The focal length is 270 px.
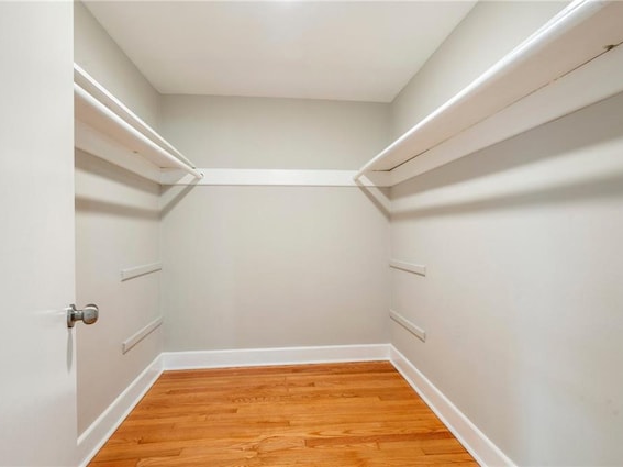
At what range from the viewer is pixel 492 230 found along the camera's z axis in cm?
128

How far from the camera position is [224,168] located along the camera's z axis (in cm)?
224

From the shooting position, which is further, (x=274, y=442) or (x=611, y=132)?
(x=274, y=442)

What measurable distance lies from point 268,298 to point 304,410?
883mm

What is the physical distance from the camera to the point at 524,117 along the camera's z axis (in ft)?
3.59

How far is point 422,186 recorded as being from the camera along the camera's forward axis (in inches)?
74.5

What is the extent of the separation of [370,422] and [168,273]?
1.81 m

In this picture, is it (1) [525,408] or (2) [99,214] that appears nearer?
(1) [525,408]

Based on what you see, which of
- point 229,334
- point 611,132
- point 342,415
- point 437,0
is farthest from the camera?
point 229,334

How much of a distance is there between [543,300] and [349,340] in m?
1.58

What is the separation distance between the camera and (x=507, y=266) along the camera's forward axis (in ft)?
3.93

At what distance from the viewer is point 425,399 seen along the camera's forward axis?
1800 millimetres

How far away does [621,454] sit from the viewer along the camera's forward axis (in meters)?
0.83

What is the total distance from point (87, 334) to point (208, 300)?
979mm

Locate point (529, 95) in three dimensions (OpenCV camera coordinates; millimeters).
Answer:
(825, -527, 1066)

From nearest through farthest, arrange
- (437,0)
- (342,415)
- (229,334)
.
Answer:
(437,0) → (342,415) → (229,334)

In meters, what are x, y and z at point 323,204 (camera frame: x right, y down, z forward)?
(0.10, -0.25, 2.35)

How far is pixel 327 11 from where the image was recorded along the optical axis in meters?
1.44

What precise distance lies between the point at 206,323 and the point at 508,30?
8.51 ft

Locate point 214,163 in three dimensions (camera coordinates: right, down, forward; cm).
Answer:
(-81, -59, 224)

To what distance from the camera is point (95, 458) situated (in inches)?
51.0

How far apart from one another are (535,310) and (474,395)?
1.99 feet
